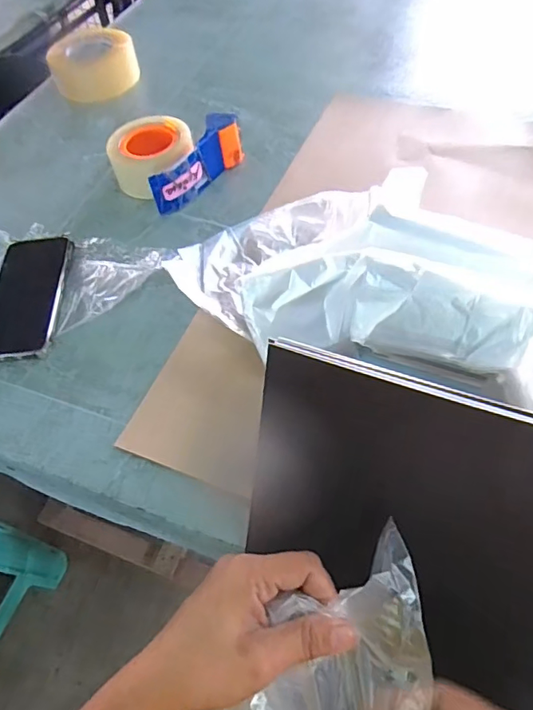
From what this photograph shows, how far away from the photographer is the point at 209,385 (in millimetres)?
502

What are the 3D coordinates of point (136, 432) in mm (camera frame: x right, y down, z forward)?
(-120, 72, 477)

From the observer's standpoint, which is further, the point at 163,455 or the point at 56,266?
the point at 56,266

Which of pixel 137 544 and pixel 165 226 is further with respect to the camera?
pixel 137 544

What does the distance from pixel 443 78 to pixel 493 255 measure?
51.8 centimetres

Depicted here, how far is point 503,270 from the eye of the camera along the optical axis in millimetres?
421

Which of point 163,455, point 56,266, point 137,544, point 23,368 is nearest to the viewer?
point 163,455

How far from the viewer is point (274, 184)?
672 millimetres

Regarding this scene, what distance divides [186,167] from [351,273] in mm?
319

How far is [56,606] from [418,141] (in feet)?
4.20

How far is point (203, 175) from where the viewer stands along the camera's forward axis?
0.67 metres

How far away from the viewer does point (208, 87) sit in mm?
841

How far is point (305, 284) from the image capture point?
0.44m

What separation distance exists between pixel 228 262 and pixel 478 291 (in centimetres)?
28.8

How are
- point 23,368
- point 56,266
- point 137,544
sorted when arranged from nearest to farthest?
point 23,368
point 56,266
point 137,544

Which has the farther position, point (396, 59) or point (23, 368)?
point (396, 59)

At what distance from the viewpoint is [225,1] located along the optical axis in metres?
1.03

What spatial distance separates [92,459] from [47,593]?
98.1 centimetres

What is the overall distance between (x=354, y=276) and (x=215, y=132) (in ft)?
1.16

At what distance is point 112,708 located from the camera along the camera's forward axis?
26.2 centimetres

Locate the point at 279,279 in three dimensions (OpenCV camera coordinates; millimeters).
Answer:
(12, -66, 450)

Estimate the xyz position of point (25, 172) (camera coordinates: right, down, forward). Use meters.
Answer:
(-0.357, -0.270, 0.762)

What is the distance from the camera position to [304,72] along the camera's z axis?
0.85m
